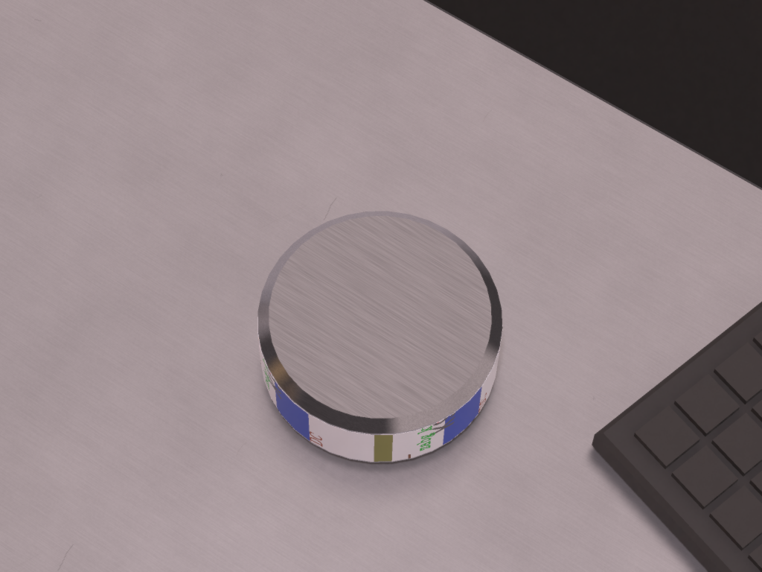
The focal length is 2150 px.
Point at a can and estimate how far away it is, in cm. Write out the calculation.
Location: (379, 336)
Edges: (379, 211), (379, 462)
Apparent size = 462 − 211 = 251 px
True size ≈ 8.8 cm
Depth = focal length × true size ÷ apparent size = 2150 × 8.8 ÷ 251 = 75.4 cm
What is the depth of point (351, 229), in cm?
75.5
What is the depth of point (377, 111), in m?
0.817
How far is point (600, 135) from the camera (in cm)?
81.3
